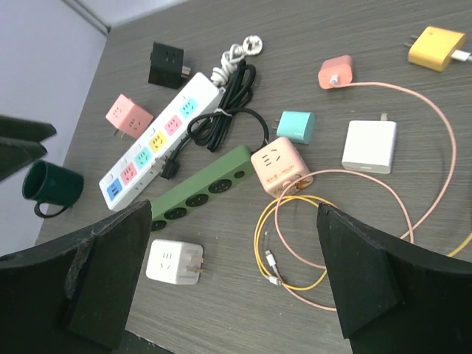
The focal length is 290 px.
Input: Which way does the black plug adapter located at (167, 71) have to go in the picture to reach the white power strip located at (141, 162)? Up or down?
Output: down
Input: So if the pink plug located at (130, 119) were to go to where the white power strip located at (141, 162) is, what's that move in the camera's left/right, up/down and forward/back? Report lengths in millimeters.
Output: right: 34 mm, down: 85 mm, back: 32 mm
Input: Estimate the width of the black plug adapter: is it above 60 mm? Yes or no?
Output: yes
